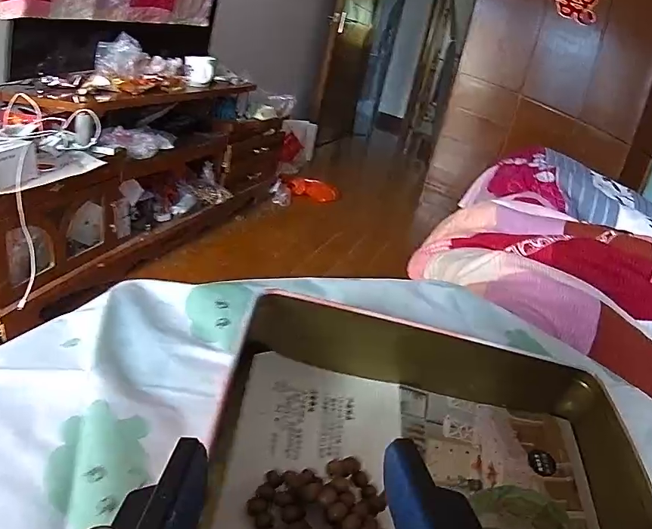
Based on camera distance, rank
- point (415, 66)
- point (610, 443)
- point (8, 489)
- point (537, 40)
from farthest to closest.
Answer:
point (415, 66), point (537, 40), point (610, 443), point (8, 489)

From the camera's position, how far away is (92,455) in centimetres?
15.6

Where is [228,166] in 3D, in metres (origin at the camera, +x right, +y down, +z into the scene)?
(-0.359, -0.372, 1.686)

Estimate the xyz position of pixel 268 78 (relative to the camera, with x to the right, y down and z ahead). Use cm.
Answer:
(-29.9, -104.9, 243.4)

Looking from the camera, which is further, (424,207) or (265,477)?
(424,207)

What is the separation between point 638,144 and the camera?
2.332m

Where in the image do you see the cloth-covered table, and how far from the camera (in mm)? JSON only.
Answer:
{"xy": [1, 414], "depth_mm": 156}

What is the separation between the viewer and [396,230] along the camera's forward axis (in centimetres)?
224.0

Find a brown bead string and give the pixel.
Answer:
[334,527]

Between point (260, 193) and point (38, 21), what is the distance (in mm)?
1236

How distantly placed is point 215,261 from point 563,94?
2345 millimetres

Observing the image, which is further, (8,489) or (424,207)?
(424,207)

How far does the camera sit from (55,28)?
104.1 centimetres

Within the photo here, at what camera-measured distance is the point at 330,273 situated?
65.82 inches

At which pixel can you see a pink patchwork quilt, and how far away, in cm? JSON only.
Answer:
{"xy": [629, 278], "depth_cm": 66.1}

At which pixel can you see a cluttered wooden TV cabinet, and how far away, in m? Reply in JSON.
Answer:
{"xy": [107, 187], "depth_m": 1.143}

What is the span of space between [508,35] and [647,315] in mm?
2528

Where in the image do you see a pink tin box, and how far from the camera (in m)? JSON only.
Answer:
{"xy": [425, 338], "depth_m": 0.229}

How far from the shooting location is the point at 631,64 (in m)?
2.218

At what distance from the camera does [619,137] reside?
7.938 feet

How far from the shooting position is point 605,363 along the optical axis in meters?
0.435

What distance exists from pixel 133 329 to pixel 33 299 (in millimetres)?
980
